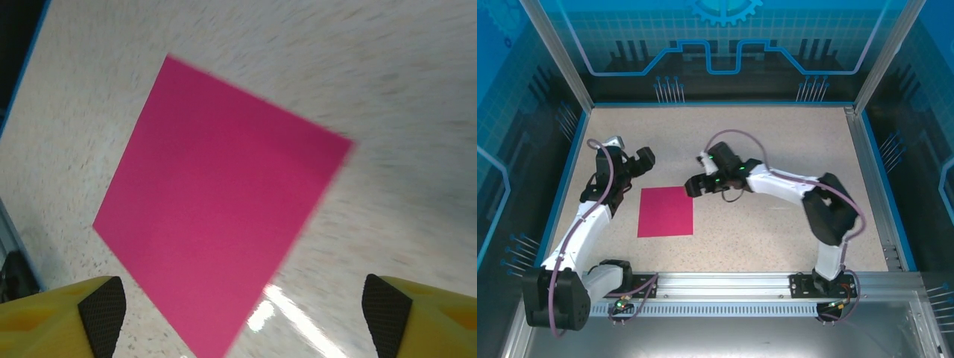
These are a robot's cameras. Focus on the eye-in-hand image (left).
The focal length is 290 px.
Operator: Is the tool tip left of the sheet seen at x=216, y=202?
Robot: Nope.
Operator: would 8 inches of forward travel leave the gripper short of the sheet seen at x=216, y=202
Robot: Nope.
